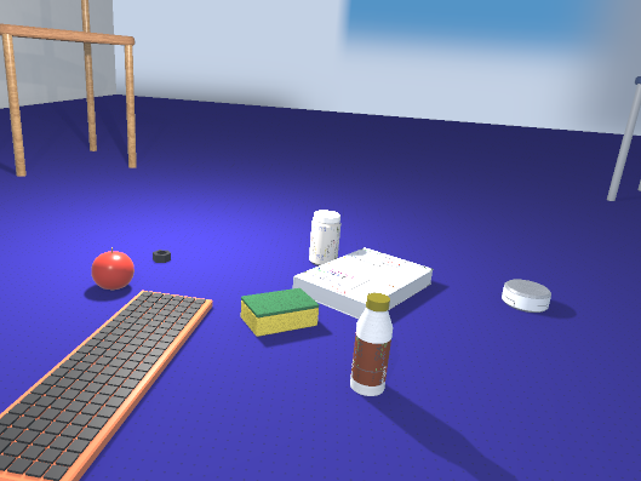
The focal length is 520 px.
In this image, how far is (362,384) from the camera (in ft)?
2.240

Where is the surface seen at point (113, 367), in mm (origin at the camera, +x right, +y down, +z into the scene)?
(-270, 166, 666)

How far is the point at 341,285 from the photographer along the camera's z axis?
3.098 feet

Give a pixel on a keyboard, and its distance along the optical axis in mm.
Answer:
(79,401), 599 mm

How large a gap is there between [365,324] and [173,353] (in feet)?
0.914

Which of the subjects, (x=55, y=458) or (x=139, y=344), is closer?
(x=55, y=458)

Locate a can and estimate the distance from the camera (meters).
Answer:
(526, 296), 0.972 meters

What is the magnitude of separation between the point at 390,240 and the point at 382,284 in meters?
0.377

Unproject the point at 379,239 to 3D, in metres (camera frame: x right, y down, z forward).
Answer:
(0.152, -0.003, 1.331)

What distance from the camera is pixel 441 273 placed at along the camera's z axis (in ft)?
3.732

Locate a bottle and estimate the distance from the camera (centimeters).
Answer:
[372, 347], 66.3 centimeters

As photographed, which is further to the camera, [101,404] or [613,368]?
[613,368]

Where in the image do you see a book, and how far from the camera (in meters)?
(361, 279), 0.980 meters

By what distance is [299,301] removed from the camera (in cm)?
85.3

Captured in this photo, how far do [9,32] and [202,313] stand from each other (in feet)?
4.075

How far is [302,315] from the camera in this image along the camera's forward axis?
0.835 m

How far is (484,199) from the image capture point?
1.875 meters

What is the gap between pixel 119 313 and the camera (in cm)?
81.2

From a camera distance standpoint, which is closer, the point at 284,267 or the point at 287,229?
the point at 284,267

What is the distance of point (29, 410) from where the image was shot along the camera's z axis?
0.574 metres

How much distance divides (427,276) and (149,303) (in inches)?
21.19
